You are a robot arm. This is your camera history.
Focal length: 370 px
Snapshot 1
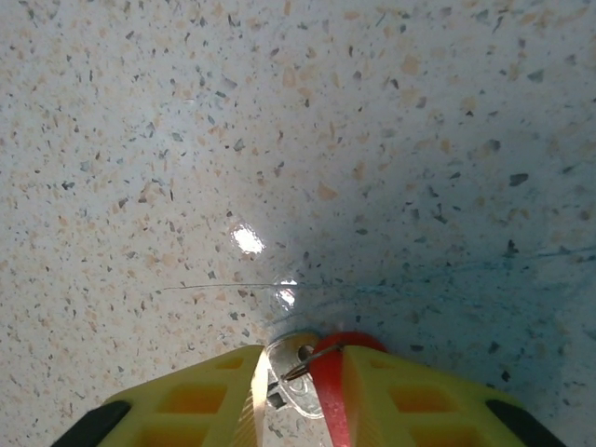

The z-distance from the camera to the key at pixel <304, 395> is 4.1 inches.
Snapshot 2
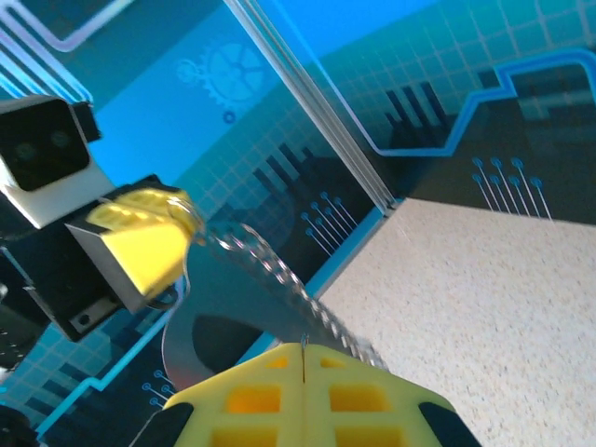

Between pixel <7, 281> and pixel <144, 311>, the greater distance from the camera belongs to pixel <144, 311>.
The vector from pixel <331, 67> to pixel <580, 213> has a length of 20.2 inches.
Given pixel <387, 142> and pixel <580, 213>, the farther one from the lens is pixel <387, 142>.
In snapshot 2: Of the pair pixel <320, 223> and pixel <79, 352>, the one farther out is pixel <320, 223>.
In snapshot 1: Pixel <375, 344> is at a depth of 3.6 inches.
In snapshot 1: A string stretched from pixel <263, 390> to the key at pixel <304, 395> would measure 1.0 inches.
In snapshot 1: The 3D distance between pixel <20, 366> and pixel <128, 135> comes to 4.7 inches.
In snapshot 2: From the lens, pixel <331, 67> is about 29.1 inches away.
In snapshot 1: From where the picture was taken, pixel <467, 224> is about 3.2 inches away.
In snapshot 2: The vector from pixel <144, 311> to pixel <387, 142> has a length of 25.4 inches.
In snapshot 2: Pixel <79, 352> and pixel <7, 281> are 22.6 inches apart.
